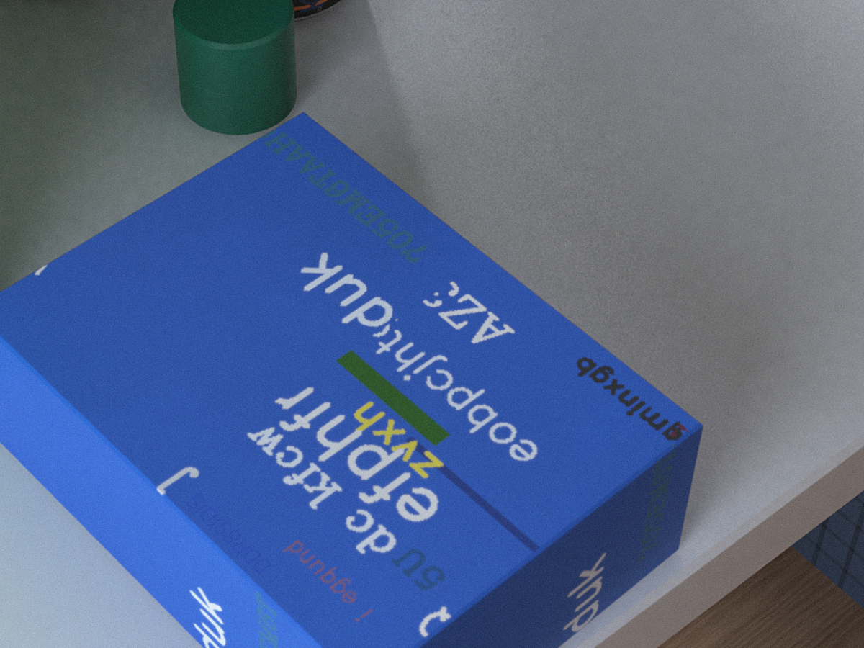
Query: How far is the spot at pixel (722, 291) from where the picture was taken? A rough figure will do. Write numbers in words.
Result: Fifty-eight centimetres
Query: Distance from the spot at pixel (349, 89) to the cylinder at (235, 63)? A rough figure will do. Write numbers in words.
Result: Five centimetres
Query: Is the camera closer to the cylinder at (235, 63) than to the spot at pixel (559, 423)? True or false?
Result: False
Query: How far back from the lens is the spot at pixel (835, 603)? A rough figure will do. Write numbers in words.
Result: One hundred twenty-nine centimetres
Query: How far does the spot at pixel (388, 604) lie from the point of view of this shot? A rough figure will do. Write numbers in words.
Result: Forty-four centimetres
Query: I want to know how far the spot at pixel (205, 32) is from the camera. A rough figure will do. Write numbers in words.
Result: Fifty-nine centimetres
